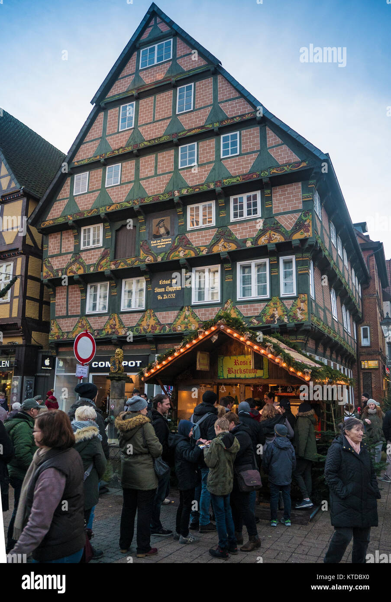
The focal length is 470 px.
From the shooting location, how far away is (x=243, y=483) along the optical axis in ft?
19.9

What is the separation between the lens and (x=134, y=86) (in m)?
21.0

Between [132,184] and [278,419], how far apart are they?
14.5 metres

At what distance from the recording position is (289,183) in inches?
666

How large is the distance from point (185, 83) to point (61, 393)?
14.4 metres

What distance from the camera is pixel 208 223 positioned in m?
18.2

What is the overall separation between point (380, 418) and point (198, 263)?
9035mm

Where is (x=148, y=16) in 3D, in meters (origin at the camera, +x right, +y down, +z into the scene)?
(-2.10, -12.65, 21.09)

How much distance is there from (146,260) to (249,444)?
13501 millimetres

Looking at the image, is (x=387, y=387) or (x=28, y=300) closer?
(x=28, y=300)

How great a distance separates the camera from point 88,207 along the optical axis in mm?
21078

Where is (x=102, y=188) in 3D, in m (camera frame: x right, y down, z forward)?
(-4.10, -4.97, 20.88)

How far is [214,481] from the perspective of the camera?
5871 mm

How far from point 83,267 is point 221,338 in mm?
11616

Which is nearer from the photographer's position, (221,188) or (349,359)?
(221,188)

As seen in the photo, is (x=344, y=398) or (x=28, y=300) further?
(x=28, y=300)

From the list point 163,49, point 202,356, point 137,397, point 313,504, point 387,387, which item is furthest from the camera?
point 387,387

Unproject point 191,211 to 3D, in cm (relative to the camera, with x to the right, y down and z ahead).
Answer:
(-15, -354, 1867)

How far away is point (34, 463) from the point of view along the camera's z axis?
3.57 metres

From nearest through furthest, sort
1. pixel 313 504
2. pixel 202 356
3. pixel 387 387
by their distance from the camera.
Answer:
pixel 313 504
pixel 202 356
pixel 387 387

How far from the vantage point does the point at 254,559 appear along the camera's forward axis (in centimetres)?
573

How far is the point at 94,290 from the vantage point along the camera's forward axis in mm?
20734

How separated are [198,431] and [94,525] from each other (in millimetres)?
2182
